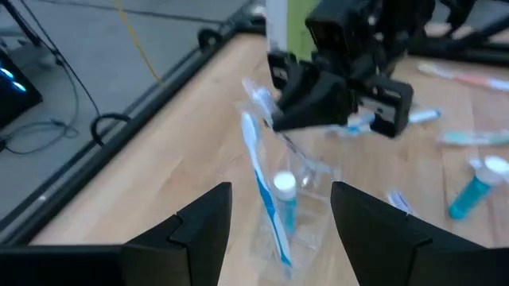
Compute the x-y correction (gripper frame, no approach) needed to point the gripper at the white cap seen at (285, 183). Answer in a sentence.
Move the gripper 2 cm right and 7 cm down.

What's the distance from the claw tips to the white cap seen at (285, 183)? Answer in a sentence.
The gap is 16 cm.

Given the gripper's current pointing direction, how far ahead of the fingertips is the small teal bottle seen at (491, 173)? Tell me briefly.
14 cm ahead.

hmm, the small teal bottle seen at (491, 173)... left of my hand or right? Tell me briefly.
Going by the photo, right.

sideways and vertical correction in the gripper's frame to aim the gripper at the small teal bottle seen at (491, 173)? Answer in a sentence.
Shift 23 cm right and 6 cm down.

